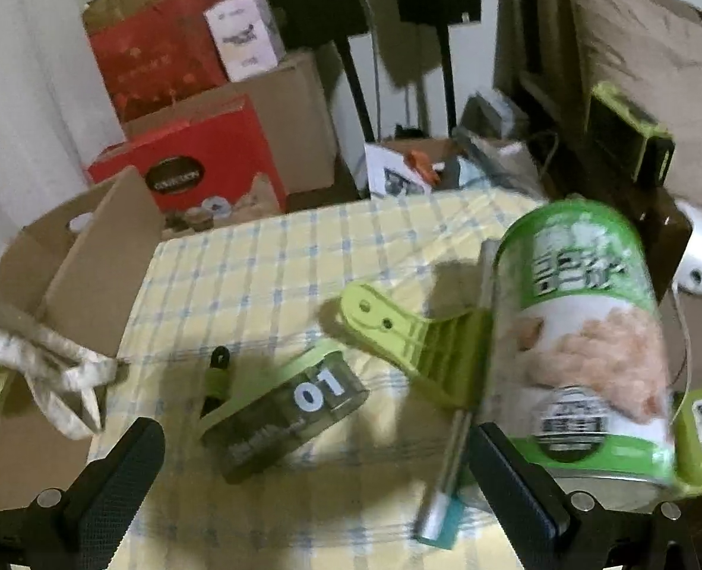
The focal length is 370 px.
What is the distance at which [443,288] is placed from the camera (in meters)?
0.274

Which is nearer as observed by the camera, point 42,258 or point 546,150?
point 42,258

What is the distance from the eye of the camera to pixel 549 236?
0.162 metres

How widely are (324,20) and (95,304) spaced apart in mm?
639

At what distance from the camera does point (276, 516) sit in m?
0.176

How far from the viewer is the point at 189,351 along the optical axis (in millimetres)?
272

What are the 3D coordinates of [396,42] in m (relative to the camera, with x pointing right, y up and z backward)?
(0.137, 0.660, -0.831)

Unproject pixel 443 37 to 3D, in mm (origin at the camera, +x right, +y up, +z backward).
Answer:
(232, 591, -706)

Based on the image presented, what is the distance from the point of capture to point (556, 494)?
0.207ft

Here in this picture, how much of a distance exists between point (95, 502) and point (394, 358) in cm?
19.3

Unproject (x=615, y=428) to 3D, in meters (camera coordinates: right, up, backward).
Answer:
(0.092, -0.045, -0.093)

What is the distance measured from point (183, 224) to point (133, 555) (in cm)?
60.2

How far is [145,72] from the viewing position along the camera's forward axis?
1.681 ft

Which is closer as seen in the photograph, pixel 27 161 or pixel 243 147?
pixel 27 161

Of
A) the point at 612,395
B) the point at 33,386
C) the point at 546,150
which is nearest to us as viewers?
the point at 612,395

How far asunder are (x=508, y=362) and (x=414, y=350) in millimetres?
94

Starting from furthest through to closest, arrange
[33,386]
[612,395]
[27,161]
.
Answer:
[27,161] > [33,386] > [612,395]

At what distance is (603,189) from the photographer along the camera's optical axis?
414mm

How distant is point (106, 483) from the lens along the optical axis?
0.058 metres

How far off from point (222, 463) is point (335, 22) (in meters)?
0.728

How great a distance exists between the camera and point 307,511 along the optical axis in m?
0.177

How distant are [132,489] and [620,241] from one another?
22.5 centimetres

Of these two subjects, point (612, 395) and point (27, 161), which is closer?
point (612, 395)
